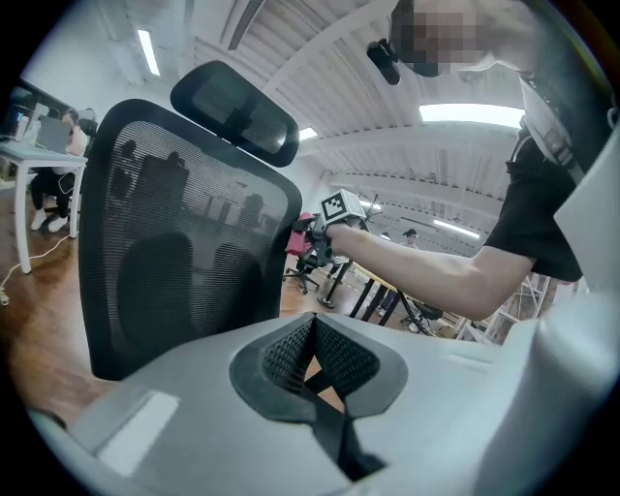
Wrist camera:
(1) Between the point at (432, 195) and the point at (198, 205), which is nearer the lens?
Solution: point at (198, 205)
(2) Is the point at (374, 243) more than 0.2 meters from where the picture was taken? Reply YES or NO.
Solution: YES
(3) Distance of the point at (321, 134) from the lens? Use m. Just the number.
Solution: 2.81
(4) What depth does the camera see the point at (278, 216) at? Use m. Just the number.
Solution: 0.40
